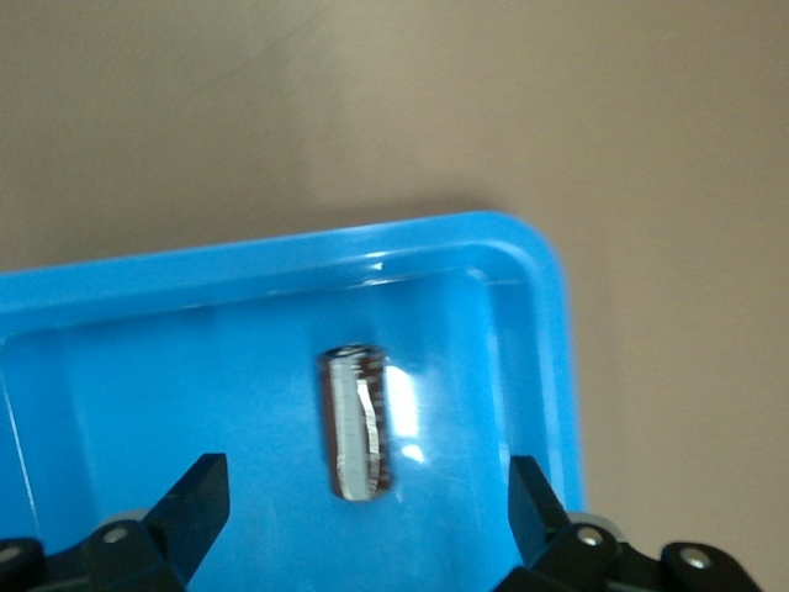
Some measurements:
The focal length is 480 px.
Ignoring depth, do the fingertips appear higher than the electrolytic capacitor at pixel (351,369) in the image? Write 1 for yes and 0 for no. 0.
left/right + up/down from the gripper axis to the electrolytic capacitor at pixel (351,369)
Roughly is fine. It's 1 cm left and 3 cm up in the gripper's frame.
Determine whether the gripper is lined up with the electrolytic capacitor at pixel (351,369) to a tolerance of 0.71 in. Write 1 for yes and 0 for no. 0
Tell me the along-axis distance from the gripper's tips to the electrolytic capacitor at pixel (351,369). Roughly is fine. Looks like 3 cm.
